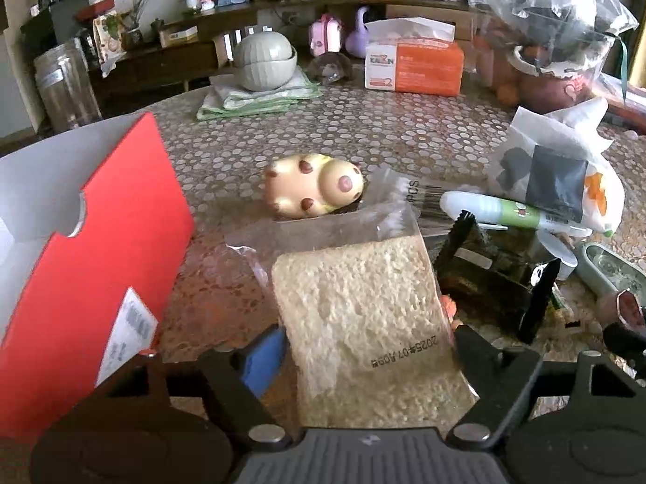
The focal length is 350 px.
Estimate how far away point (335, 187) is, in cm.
24.9
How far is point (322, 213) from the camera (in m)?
0.259
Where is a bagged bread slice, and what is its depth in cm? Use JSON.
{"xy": [368, 310], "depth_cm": 15.1}
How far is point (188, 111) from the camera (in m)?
0.434
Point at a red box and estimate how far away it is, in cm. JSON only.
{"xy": [93, 252], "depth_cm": 13.7}
